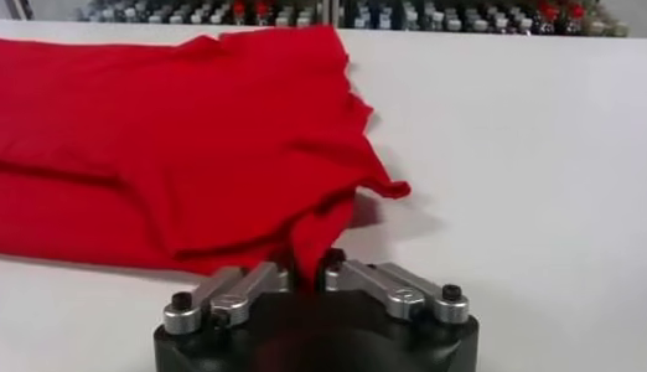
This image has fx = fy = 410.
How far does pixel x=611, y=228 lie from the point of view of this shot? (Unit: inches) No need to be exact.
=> I'd estimate 11 inches.
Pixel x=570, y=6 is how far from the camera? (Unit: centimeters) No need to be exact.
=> Roughly 132 centimeters from the viewpoint.
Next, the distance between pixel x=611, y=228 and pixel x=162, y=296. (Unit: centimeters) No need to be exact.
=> Roughly 28 centimeters.
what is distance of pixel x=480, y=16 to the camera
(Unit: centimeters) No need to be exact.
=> The depth is 141 centimeters.
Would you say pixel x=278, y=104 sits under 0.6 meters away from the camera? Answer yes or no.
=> yes
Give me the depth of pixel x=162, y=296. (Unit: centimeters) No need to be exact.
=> Roughly 23 centimeters.
